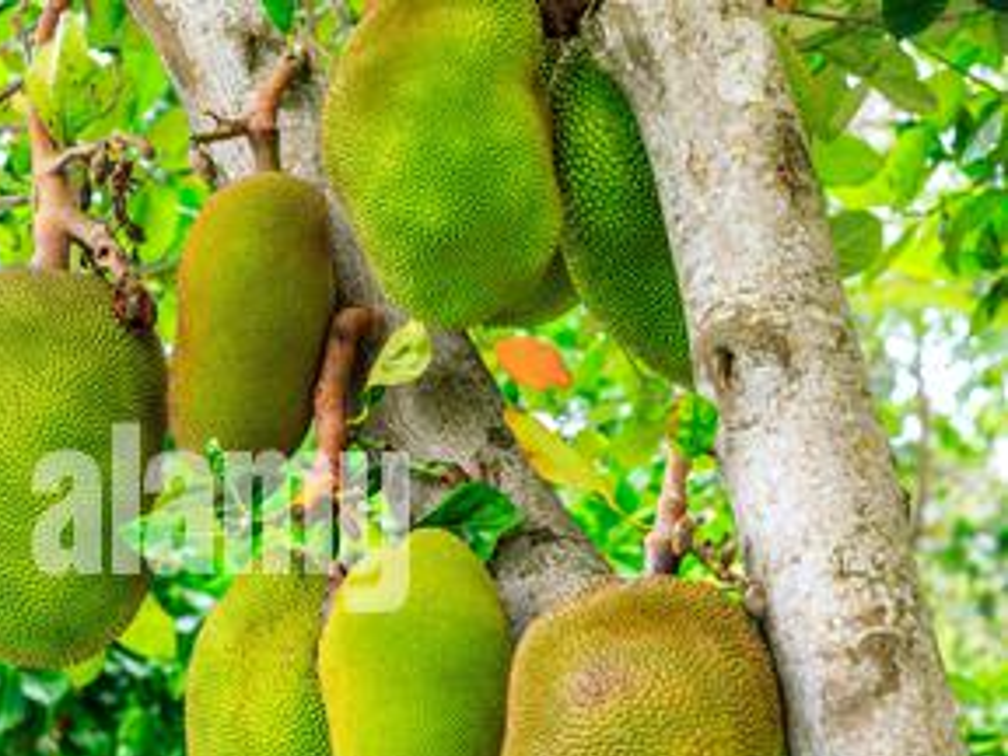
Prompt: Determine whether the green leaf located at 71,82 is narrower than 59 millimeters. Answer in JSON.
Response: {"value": false}

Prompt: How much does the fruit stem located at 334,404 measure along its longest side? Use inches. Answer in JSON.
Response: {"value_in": 7.4}

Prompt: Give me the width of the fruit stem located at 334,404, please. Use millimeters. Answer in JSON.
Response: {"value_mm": 29}

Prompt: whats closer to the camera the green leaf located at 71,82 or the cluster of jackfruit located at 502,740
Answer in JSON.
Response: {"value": "cluster of jackfruit"}

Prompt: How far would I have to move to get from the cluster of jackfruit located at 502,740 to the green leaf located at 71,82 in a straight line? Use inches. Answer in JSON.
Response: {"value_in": 33.9}

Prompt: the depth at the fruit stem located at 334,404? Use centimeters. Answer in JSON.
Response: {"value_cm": 282.3}

